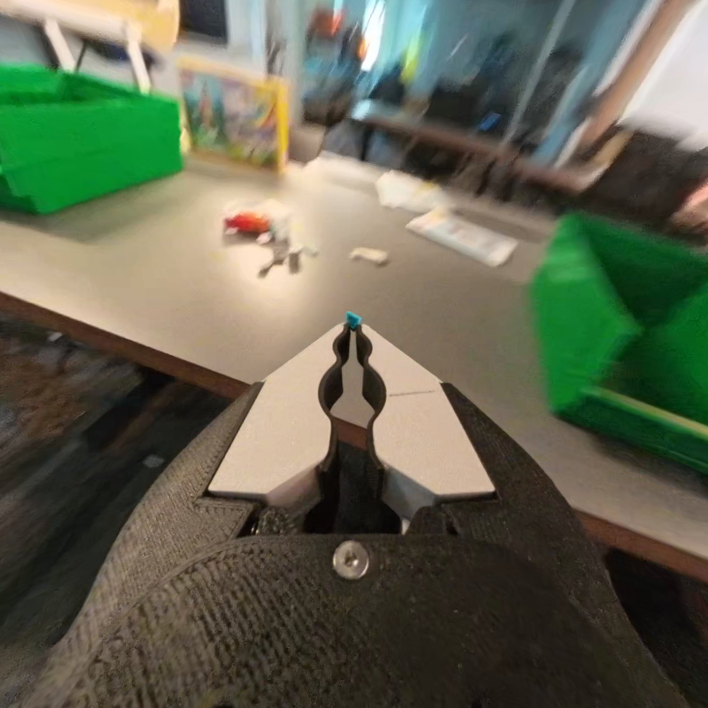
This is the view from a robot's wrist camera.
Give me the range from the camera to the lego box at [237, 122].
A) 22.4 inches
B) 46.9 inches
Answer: A
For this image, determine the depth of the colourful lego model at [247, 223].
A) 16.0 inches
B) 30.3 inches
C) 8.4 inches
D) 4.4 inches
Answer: A
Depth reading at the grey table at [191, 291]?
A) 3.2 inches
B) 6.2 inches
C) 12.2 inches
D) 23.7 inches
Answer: C
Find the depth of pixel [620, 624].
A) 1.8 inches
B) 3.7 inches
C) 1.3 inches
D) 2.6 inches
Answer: A
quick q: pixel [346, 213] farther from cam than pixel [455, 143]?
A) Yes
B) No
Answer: B
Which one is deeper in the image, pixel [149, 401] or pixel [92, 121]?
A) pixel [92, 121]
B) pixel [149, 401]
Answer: B
